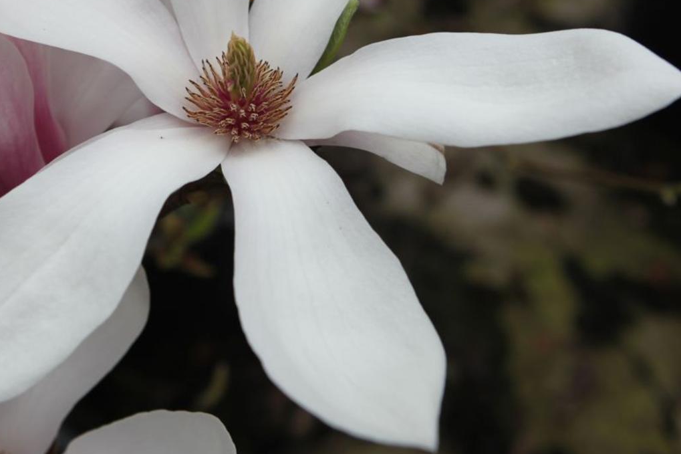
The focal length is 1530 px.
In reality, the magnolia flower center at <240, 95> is twenty-one millimetres wide.
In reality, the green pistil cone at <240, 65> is six millimetres wide.
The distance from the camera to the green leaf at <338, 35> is three hundred eight millimetres.
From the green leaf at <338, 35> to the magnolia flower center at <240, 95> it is twenty-four millimetres.
